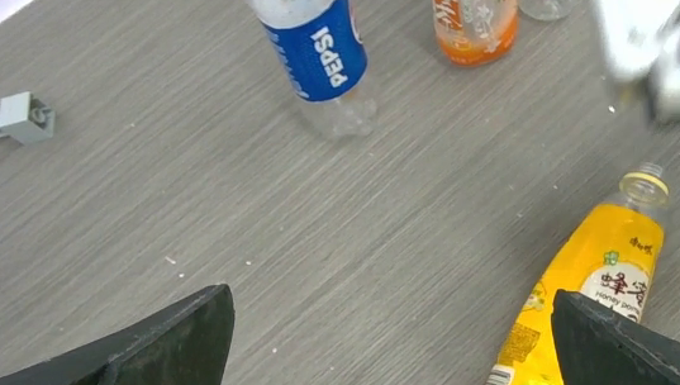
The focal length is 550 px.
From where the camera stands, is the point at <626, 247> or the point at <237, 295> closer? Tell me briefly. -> Going with the point at <626, 247>.
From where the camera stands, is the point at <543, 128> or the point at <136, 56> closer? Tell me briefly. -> Going with the point at <543, 128>.
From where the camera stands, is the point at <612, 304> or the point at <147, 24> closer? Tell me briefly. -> Going with the point at <612, 304>.
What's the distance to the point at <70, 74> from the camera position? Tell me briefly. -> About 22.5 inches.
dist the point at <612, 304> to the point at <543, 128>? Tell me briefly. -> Straight line: 6.5 inches.
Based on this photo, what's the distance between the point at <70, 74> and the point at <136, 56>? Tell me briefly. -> Roughly 2.7 inches.
